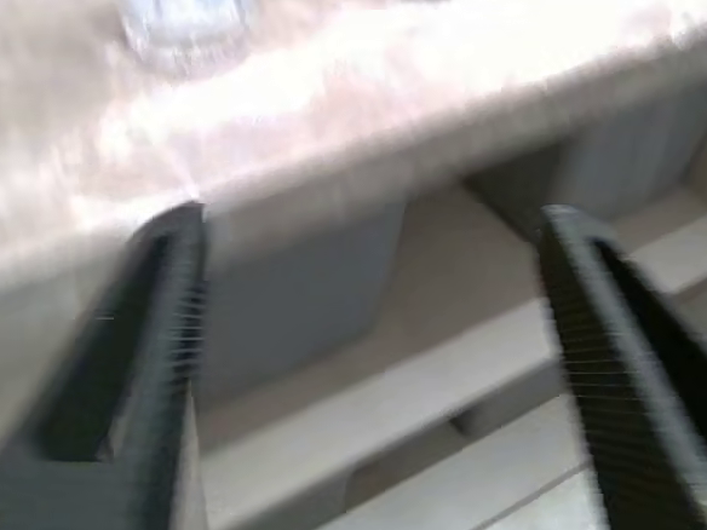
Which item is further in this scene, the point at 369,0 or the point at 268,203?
the point at 369,0

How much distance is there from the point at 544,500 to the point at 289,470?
2.019 ft

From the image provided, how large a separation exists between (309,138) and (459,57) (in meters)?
0.109

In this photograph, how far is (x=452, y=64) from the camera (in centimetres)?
41.1

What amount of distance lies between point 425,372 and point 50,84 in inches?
20.68

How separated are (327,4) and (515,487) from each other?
3.012 feet

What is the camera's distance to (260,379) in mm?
739

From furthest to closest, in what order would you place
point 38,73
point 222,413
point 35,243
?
point 222,413
point 38,73
point 35,243

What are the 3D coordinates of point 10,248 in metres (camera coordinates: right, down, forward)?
(-0.130, -0.006, 0.290)

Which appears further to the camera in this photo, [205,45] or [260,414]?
[260,414]

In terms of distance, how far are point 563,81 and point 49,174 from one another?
0.841 feet

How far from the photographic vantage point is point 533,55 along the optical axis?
0.422 metres

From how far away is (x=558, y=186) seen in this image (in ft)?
2.791

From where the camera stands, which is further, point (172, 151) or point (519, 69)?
point (519, 69)

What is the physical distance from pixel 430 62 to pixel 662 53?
133 millimetres

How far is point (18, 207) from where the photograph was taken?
30.5cm

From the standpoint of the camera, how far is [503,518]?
116.4 cm

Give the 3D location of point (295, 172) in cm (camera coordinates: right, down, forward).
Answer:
(-2.5, -4.0, 33.8)

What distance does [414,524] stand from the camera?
3.708 ft

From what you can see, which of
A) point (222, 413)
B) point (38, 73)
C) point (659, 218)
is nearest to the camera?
point (38, 73)

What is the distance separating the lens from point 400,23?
1.428 ft

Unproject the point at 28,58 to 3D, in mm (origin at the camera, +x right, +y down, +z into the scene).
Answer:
(-163, -104, 383)

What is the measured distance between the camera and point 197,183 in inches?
12.83
